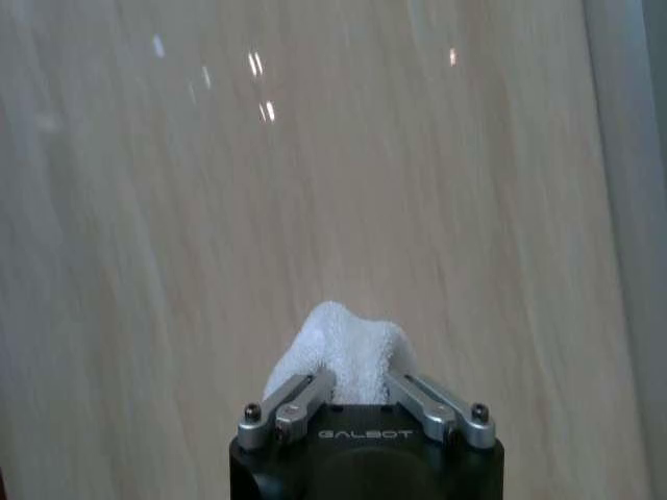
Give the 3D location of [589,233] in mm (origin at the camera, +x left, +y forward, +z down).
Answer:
(-209, 280, -14)

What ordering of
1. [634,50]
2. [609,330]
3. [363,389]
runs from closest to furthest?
[363,389], [634,50], [609,330]

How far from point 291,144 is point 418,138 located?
103 millimetres

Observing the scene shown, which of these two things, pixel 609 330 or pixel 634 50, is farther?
pixel 609 330

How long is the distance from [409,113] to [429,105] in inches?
0.69

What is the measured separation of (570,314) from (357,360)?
20.8cm

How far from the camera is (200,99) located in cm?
26.6

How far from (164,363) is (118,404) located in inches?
1.78

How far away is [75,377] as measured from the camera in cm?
26.8

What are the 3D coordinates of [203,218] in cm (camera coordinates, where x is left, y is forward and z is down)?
(10.7, 26.8, -2.2)

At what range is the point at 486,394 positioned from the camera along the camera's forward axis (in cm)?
28.1

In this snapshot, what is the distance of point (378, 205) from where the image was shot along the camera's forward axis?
10.77 inches

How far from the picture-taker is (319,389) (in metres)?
0.16

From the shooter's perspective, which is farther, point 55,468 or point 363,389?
point 55,468

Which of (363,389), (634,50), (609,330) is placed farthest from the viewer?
(609,330)

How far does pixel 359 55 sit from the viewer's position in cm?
27.0

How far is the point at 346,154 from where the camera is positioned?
0.27 meters

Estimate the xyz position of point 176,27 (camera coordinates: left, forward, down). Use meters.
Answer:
(0.127, 0.263, -0.135)

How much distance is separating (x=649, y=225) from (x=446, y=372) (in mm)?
172

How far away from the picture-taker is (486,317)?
27.9 cm

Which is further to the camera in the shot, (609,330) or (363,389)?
(609,330)

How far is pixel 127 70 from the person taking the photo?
0.863 feet

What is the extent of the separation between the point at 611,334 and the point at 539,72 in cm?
17.6
